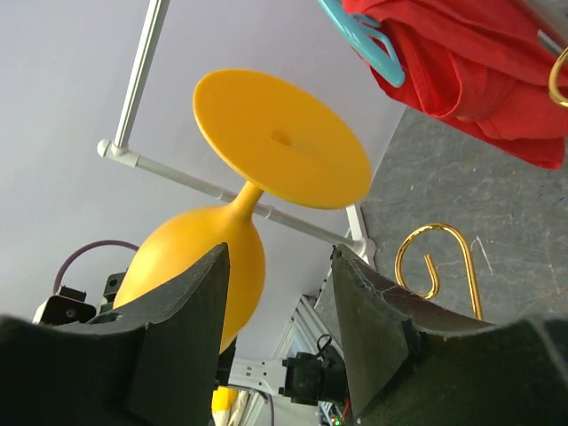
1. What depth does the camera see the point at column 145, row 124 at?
Close to 74.6 cm.
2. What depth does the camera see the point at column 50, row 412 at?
Close to 3.9 cm.
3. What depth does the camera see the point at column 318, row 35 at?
Close to 80.1 cm.
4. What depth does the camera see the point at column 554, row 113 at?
Close to 33.8 cm.
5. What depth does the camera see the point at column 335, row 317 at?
Close to 81.2 cm.
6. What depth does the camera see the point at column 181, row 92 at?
Close to 74.9 cm.
